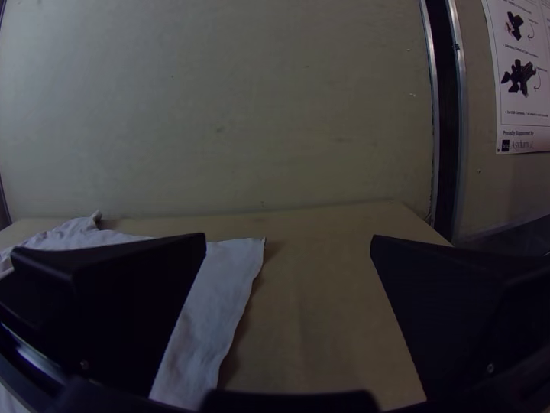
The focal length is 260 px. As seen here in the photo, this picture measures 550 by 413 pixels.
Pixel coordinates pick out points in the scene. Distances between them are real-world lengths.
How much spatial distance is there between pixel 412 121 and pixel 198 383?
0.607 m

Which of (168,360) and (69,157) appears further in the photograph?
(69,157)

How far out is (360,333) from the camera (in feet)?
0.755

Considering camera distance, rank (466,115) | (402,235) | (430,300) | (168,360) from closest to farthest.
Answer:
(430,300) < (168,360) < (402,235) < (466,115)

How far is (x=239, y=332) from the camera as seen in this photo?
0.827 feet

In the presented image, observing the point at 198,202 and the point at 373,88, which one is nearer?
the point at 373,88

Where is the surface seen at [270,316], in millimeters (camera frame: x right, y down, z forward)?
(-6, 122, 273)

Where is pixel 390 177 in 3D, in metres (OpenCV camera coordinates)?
(0.263, -0.061, 0.556)

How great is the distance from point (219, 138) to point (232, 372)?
1.506 feet

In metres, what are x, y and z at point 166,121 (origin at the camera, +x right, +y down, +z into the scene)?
(-0.246, -0.185, 0.534)

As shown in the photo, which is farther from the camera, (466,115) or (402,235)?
(466,115)

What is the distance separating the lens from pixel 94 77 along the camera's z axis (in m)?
0.499

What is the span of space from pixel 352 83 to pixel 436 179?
0.307m

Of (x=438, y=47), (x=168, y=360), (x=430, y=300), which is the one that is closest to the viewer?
(x=430, y=300)

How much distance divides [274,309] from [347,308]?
3.18 inches

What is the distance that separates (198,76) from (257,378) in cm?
54.6

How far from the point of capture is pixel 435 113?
0.497 m

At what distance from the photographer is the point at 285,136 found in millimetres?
536

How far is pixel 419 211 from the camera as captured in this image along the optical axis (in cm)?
58.2

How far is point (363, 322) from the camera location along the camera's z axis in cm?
24.4

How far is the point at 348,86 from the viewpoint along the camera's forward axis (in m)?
0.495

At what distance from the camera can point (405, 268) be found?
7.9cm

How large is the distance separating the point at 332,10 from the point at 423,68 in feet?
0.812
